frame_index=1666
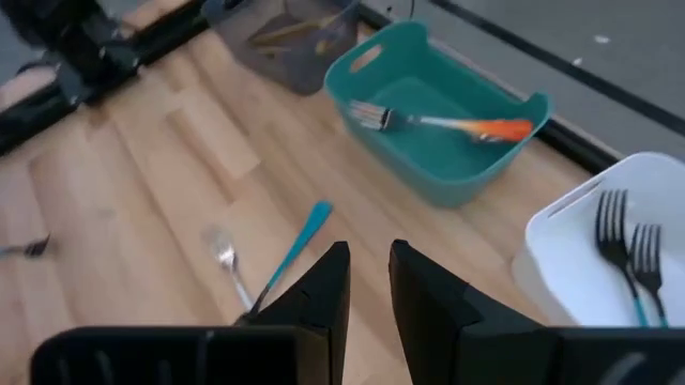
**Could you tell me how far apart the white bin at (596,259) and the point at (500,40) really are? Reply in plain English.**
Going straight from the white bin at (596,259) to the point at (500,40) covers 158.9 cm.

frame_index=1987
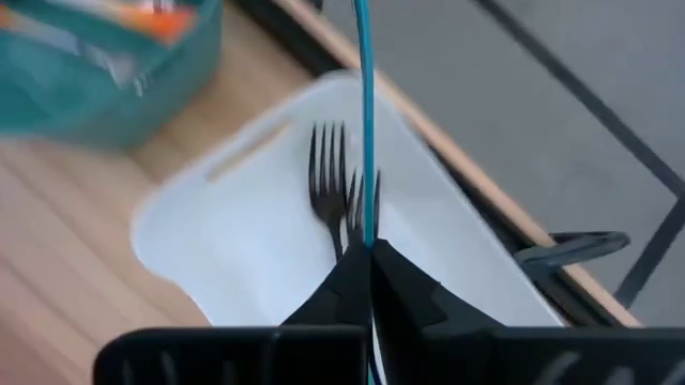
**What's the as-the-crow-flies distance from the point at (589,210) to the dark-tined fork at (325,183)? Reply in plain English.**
Straight-line distance, the point at (589,210) to the dark-tined fork at (325,183): 137.3 cm.

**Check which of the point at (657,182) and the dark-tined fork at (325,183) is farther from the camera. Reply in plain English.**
Of the pair the point at (657,182) and the dark-tined fork at (325,183), the one farther out is the point at (657,182).

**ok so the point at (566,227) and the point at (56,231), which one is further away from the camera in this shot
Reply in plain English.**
Between the point at (566,227) and the point at (56,231), the more distant from the lens is the point at (566,227).

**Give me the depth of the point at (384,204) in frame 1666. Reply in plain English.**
The distance between the lens and the point at (384,204) in frame 1666 is 38.0 cm.

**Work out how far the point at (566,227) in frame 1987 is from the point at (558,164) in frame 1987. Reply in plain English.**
The point at (566,227) in frame 1987 and the point at (558,164) in frame 1987 are 23.1 cm apart.

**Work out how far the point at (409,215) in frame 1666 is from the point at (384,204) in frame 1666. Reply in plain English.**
The estimated distance from the point at (384,204) in frame 1666 to the point at (409,215) in frame 1666 is 2.9 cm.

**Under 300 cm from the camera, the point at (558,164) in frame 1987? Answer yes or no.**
yes

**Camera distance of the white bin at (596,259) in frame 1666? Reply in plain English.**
The white bin at (596,259) in frame 1666 has a depth from the camera of 31.2 cm.

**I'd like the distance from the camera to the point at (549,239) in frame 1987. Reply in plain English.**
The image puts the point at (549,239) in frame 1987 at a depth of 25.9 cm.

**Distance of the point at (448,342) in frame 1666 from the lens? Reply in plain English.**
The point at (448,342) in frame 1666 sits 6.7 cm from the camera.

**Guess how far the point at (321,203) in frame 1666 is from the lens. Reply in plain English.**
The camera's distance to the point at (321,203) in frame 1666 comes out to 39.2 cm.

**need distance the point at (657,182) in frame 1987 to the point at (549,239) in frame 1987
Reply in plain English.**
The distance separating the point at (657,182) in frame 1987 and the point at (549,239) in frame 1987 is roughly 151.0 cm.

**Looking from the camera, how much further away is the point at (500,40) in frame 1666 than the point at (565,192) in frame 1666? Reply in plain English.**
The additional distance from the camera to the point at (500,40) in frame 1666, beyond the point at (565,192) in frame 1666, is 124.8 cm.

